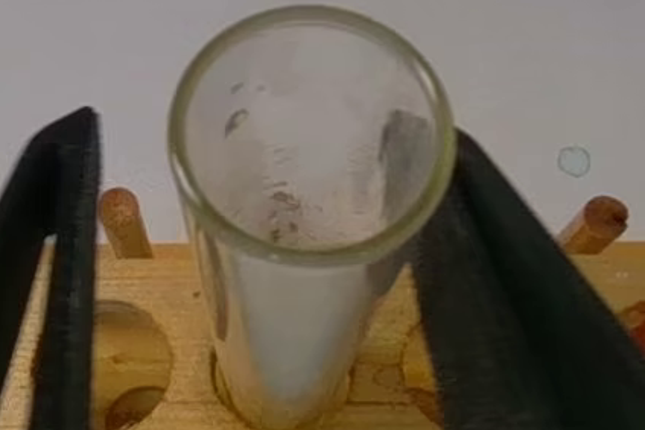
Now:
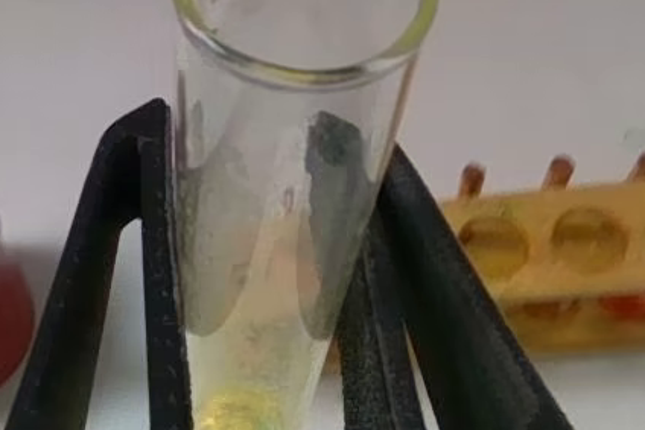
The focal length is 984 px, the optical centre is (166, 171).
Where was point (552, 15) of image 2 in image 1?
out of view
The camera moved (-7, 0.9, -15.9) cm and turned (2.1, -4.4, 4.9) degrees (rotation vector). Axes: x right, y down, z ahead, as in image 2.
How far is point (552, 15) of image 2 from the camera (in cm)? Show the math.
In image 1: out of view, so can't triangulate
Depth by eye ≈ 44.8 cm
